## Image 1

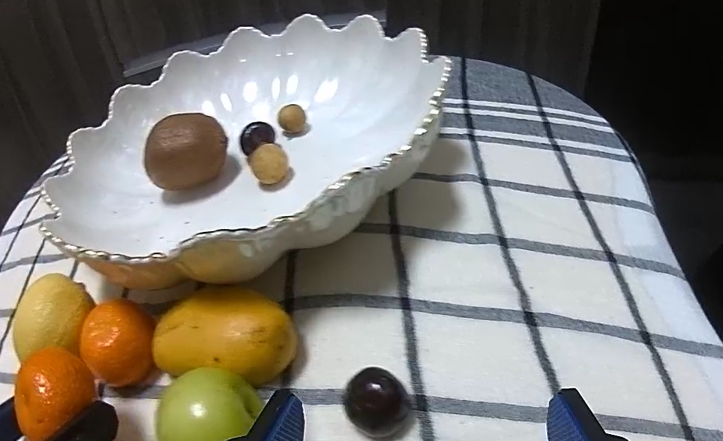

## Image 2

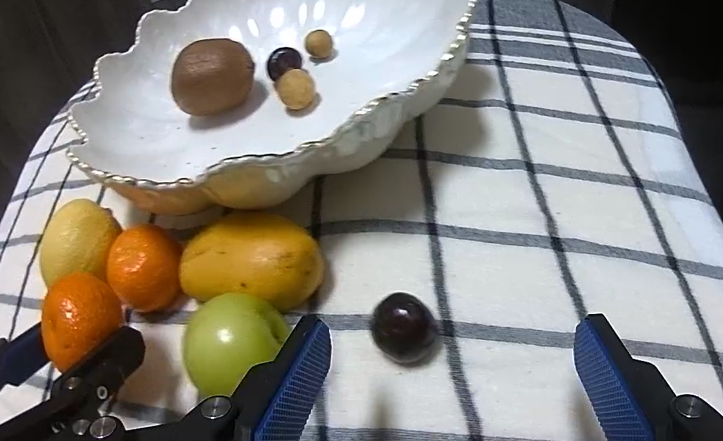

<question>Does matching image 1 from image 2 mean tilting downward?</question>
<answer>no</answer>
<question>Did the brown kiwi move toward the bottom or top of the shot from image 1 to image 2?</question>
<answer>top</answer>
